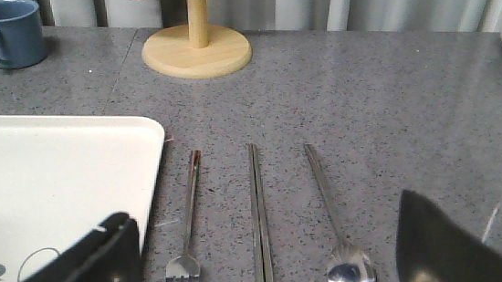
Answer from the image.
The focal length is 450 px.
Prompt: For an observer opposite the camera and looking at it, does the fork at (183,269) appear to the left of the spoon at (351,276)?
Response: no

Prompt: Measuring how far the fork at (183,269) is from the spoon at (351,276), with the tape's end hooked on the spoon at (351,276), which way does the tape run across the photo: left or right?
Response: left

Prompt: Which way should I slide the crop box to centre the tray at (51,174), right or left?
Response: left

